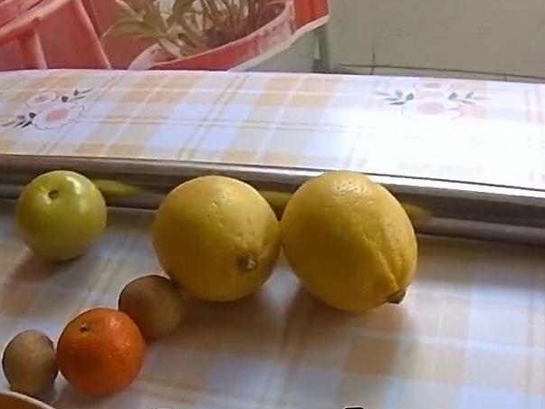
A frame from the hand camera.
Input: I'm curious, which is larger in real life, the small orange @ (100,346) or the large lemon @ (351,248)?
Output: The large lemon.
Input: in this photo, which way does the large lemon have to slide to end up at the small orange @ (100,346): right or left?
Output: Left.
Input: in the picture, is the large lemon down or up relative to the small orange @ (100,346)?
Output: Up.
